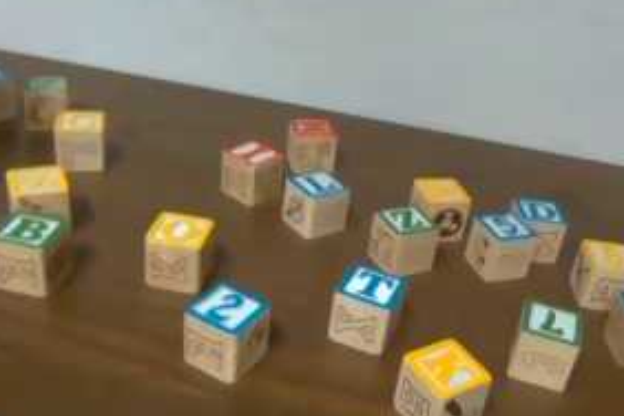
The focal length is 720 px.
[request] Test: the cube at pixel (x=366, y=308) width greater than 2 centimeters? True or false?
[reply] true
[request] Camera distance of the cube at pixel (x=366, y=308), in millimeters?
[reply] About 350 millimeters from the camera.
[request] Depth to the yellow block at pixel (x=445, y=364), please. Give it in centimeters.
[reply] It's 31.5 centimeters away.
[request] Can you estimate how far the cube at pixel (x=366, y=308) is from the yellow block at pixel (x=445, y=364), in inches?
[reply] 2.1 inches or so.
